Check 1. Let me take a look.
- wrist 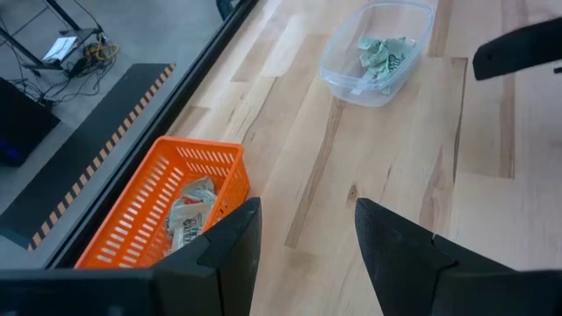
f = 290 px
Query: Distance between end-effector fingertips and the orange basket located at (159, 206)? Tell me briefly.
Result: Around 250 mm to the orange basket located at (159, 206).
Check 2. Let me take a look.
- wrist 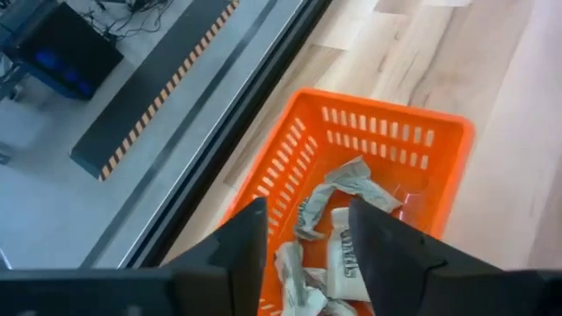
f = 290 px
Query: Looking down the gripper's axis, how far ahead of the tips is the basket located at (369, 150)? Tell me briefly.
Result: The basket located at (369, 150): 103 mm.
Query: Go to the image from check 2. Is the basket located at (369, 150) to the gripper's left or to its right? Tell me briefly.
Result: Right, as far as I can tell.
